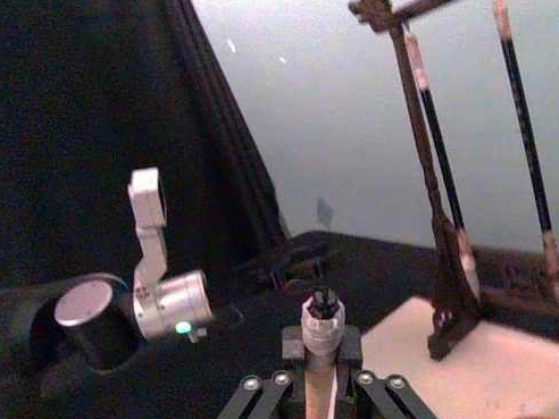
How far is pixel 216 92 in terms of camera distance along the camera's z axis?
1.071m

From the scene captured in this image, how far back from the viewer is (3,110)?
2.863ft

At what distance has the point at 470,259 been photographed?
16.64 inches

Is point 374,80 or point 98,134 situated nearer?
point 374,80

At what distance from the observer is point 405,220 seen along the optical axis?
2.481ft

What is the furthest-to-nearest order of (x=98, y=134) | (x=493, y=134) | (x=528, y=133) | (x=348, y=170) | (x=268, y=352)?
(x=98, y=134)
(x=348, y=170)
(x=268, y=352)
(x=493, y=134)
(x=528, y=133)

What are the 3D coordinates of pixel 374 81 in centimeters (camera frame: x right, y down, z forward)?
(14.6, -19.8, 67.7)

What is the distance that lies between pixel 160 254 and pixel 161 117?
0.670 m

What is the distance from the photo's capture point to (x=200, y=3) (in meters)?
1.023

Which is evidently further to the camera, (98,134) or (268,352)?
(98,134)

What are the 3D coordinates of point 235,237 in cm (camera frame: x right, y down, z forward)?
(-10.8, 7.0, 112.9)

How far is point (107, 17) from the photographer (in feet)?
3.167

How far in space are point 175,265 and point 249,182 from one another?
0.263m

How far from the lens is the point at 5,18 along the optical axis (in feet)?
2.857

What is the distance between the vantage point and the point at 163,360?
68.9cm

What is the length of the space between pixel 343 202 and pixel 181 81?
1.601 ft

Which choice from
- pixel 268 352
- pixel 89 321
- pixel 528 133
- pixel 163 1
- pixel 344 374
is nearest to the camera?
pixel 344 374

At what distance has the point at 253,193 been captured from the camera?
1111 mm

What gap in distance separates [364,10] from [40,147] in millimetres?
742

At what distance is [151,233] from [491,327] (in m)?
0.365

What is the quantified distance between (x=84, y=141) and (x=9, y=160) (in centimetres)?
14.1

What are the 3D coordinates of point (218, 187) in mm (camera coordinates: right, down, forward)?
(-148, -53, 1104)

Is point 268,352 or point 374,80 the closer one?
point 268,352
